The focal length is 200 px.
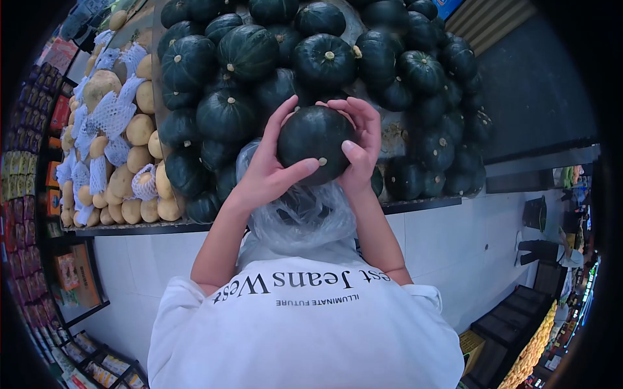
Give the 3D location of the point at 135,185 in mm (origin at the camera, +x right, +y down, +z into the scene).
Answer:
(-345, -40, 308)

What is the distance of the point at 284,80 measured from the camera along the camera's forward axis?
0.258 meters

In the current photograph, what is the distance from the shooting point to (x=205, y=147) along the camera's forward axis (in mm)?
297

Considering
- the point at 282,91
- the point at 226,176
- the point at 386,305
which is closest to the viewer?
the point at 386,305

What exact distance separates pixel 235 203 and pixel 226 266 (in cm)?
12.1

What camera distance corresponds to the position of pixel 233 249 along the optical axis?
0.998 feet

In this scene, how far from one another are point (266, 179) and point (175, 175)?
0.189 meters

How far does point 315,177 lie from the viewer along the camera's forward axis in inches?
9.49

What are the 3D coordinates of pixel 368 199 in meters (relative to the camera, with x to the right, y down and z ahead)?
(0.096, -0.008, 0.273)

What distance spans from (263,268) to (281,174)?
0.121 metres

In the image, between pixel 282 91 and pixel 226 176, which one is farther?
pixel 226 176

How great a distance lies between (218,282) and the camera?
0.930 ft

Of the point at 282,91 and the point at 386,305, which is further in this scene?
the point at 282,91

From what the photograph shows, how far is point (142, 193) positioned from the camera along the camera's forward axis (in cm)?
31.6

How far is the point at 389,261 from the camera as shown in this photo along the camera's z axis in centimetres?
31.5

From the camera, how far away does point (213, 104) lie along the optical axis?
0.228m

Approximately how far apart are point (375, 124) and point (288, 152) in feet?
0.356

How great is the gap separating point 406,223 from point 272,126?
1.474 metres

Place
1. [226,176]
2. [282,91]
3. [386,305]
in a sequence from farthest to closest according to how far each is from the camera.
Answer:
1. [226,176]
2. [282,91]
3. [386,305]

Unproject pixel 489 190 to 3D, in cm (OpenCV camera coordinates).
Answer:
(213.6, -16.3, 149.7)

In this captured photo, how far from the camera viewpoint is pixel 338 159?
226 mm

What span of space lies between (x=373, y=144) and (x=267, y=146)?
0.126 metres
